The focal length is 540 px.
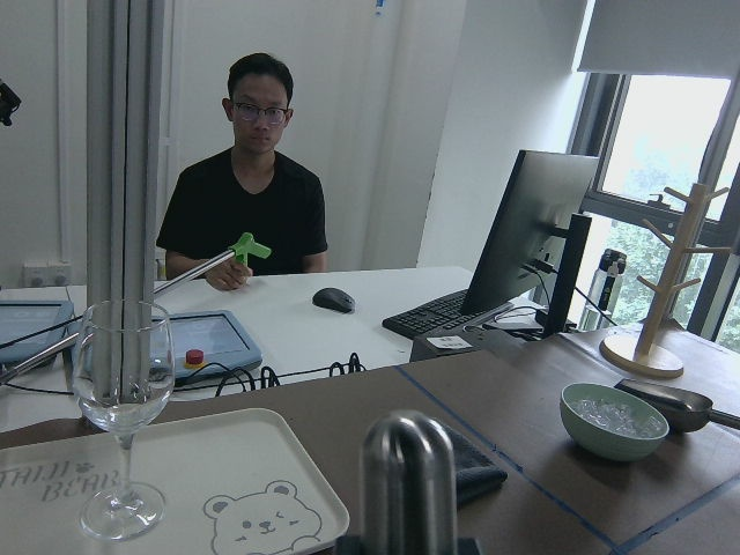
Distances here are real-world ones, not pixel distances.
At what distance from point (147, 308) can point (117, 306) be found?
0.075ft

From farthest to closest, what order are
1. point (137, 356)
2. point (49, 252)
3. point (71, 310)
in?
point (49, 252), point (71, 310), point (137, 356)

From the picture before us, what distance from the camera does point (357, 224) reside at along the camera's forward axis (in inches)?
112.56

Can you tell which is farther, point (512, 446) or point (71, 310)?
point (71, 310)

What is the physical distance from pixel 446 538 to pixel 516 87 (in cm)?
269.2

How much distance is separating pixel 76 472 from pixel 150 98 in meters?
0.366

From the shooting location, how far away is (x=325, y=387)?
29.68 inches

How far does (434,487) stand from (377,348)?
3.334 ft

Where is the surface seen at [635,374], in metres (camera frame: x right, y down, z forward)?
(0.479, 0.169, 0.972)

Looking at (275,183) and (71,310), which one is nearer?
(71,310)

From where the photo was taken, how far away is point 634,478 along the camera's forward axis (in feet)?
2.176

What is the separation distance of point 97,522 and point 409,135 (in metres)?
2.277

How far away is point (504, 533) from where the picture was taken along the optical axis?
53.9 centimetres

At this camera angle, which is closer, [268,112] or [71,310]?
[71,310]

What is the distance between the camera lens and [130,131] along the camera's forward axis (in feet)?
1.658

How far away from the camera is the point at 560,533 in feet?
1.803

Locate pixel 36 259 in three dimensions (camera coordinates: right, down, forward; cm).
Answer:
(-144.7, -9.1, 232.4)

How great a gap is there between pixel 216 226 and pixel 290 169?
29.9 centimetres

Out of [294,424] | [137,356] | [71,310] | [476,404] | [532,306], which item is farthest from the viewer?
[532,306]

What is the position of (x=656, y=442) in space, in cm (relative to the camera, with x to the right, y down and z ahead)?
(34.6, 19.6, 65.1)

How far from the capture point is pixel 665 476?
67.6 centimetres

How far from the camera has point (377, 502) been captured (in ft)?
0.452

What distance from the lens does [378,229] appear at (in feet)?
8.990
